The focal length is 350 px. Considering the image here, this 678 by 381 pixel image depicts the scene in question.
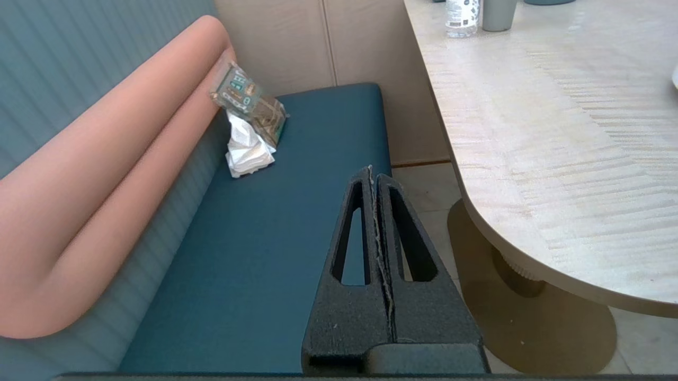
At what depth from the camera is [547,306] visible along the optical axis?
101.9cm

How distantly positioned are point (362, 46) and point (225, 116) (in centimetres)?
62.2

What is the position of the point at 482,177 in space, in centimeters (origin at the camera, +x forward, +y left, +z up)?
(39.8, -16.7, 1.7)

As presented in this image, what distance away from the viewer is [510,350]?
3.111ft

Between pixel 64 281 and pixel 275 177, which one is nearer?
pixel 64 281

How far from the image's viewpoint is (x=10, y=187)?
485 millimetres

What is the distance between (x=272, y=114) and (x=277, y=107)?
0.187 ft

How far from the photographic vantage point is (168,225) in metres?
0.84

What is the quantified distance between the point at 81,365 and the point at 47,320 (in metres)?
0.12

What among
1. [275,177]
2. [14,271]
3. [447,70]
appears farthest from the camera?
[275,177]

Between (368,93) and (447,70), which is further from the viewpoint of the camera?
(368,93)

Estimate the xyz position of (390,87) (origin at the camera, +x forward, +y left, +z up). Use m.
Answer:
(1.498, -0.223, 0.461)

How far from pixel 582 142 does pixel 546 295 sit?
806 mm

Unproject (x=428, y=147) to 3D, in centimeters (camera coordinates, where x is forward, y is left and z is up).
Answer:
(169.9, -43.9, 22.1)

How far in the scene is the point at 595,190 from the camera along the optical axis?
1.173 feet

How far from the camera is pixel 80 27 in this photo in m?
0.63

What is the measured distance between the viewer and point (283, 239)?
0.82 metres

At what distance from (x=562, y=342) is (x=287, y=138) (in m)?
1.03

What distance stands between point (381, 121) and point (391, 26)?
0.42 meters

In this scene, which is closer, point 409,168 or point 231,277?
point 231,277

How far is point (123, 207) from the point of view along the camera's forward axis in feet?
2.15

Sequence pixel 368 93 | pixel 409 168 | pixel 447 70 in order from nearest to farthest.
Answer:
pixel 447 70 < pixel 368 93 < pixel 409 168

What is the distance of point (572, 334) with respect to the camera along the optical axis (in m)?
0.95
